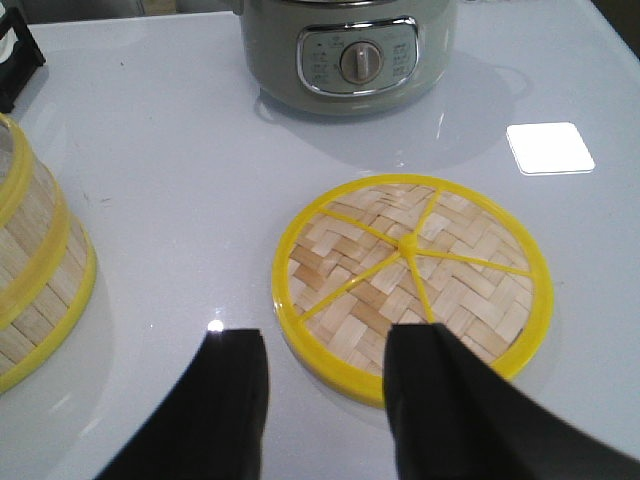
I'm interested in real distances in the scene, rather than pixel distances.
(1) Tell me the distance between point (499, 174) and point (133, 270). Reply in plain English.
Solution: Approximately 0.360 m.
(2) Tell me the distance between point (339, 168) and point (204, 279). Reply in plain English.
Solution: Approximately 0.182 m.
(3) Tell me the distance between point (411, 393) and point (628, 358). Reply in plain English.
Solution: Approximately 0.349 m.
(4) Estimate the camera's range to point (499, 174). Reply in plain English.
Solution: Somewhere near 0.492 m.
